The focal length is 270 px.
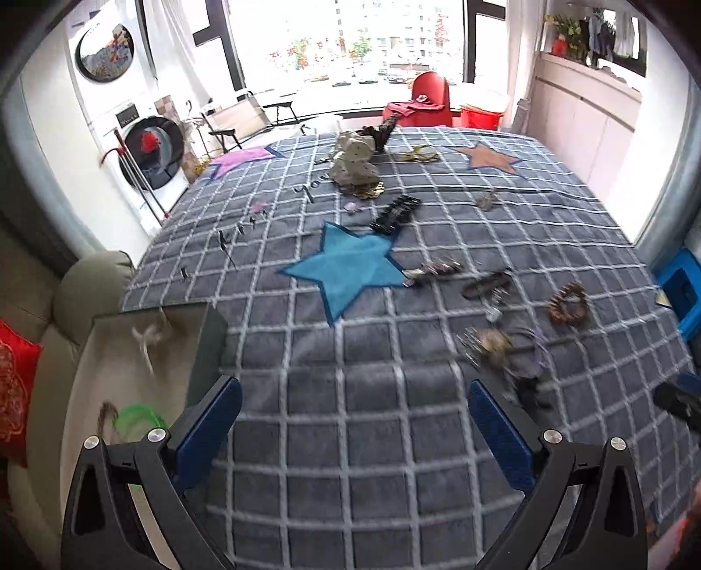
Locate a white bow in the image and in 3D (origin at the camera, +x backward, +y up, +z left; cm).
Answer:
(147, 338), at (-19.3, -3.5, 18.8)

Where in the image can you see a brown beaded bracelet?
[568,303]

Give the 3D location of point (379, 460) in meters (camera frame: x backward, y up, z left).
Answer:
(-0.155, -0.105, -0.017)

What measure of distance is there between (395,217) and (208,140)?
2011 mm

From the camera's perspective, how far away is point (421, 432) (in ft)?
0.535

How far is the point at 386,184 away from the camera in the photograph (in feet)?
1.106

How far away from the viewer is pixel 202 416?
7.6 centimetres

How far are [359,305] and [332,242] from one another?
8.7 centimetres

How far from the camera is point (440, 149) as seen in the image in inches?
15.85

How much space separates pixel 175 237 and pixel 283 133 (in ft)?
4.433

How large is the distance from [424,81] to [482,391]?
6.427 feet

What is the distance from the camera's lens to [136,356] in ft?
0.695

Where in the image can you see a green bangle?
(136,417)

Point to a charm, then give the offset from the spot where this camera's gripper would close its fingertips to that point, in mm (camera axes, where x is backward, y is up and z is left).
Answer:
[504, 347], offset (-49, 0, -114)

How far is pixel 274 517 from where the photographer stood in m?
0.134

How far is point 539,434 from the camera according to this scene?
0.062m

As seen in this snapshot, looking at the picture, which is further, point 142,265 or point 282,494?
point 142,265

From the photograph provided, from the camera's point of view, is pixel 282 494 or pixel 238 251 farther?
pixel 238 251

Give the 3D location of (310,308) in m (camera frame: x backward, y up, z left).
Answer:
(-0.232, -0.007, 0.037)

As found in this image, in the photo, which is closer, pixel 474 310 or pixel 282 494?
pixel 282 494

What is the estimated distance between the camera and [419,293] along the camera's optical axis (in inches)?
9.01

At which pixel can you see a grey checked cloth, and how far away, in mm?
(351, 461), 157 mm

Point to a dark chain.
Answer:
(486, 283)
